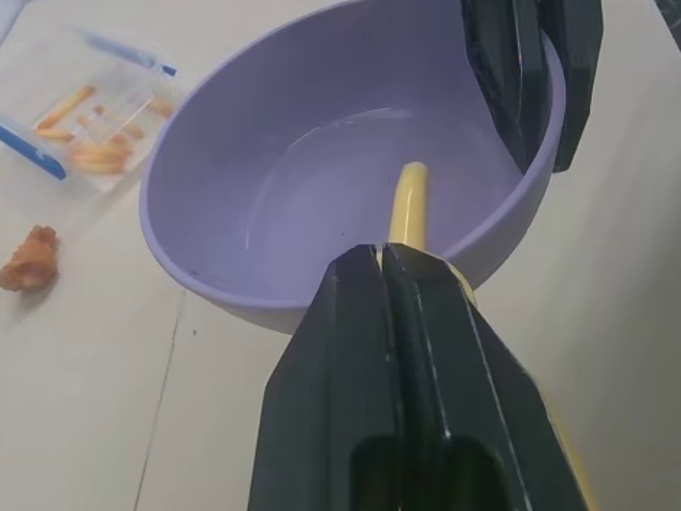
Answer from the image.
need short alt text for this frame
Two dark grippers at a purple bowl
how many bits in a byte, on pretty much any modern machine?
8 bits
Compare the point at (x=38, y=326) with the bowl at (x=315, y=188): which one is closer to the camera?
The bowl at (x=315, y=188), by the look of it.
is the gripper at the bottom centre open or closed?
Its fingers look closed, pressed together at the tips.
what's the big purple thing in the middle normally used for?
It's a bowl, normally used for holding or mixing food.
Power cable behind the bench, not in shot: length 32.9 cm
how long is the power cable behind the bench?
32.9 cm
